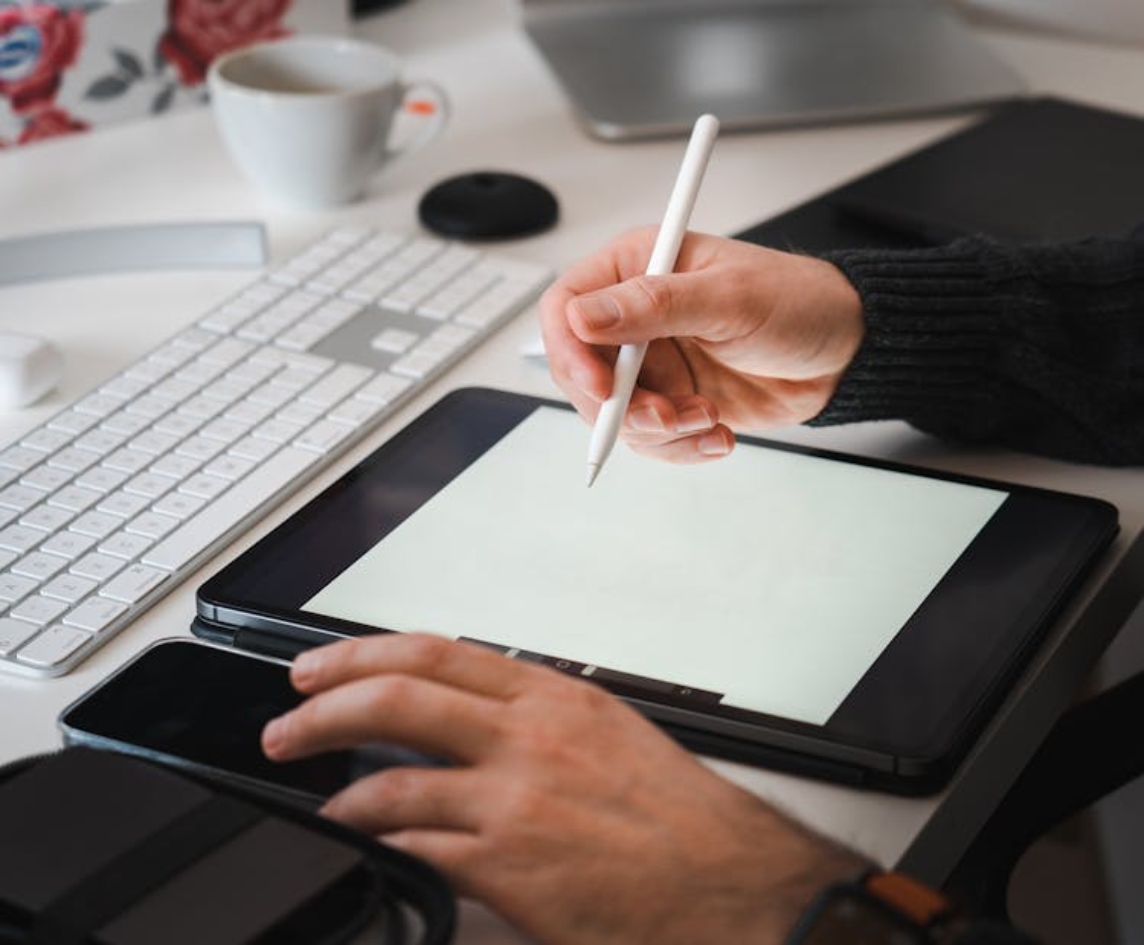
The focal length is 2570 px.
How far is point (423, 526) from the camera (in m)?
0.782
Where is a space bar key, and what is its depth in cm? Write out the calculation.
Location: (231, 509)
Endpoints: (151, 566), (316, 453)
Size in pixels = √((316 - 151)² + (566 - 453)²) = 200 px
Physical size ≈ 6.2 cm
Depth = focal length · physical size / size in pixels = 2570 · 6.2 / 200 = 79.7 cm
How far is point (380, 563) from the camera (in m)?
0.765
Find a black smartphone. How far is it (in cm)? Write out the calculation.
Location: (215, 721)
Endpoints: (90, 691), (438, 761)
Size in pixels = √((438 - 90)² + (761 - 691)²) = 355 px
Physical size ≈ 9.7 cm
Depth = focal length · physical size / size in pixels = 2570 · 9.7 / 355 = 70.2 cm
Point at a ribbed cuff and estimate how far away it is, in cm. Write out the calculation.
Location: (923, 328)
Endpoints: (829, 424), (992, 247)
Size in pixels = √((992 - 829)² + (424 - 247)²) = 241 px
Physical size ≈ 7.9 cm
Depth = focal length · physical size / size in pixels = 2570 · 7.9 / 241 = 84.2 cm
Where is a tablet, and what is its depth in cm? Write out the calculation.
Location: (685, 579)
Endpoints: (220, 572), (1051, 618)
Size in pixels = √((1051 - 220)² + (618 - 572)²) = 832 px
Physical size ≈ 24.5 cm
Depth = focal length · physical size / size in pixels = 2570 · 24.5 / 832 = 75.7 cm
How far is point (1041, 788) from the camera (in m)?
0.848
